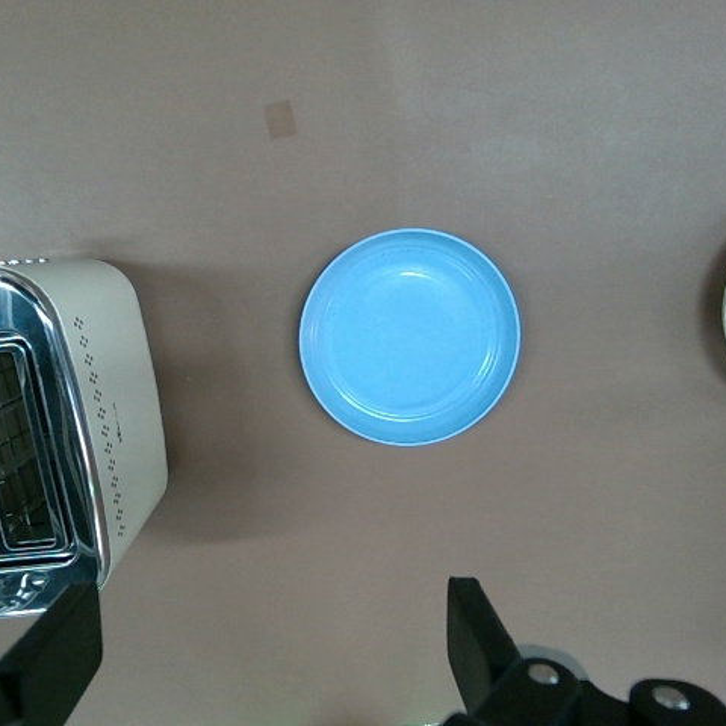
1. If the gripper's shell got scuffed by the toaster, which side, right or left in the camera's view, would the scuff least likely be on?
right
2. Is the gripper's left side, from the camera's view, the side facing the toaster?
yes
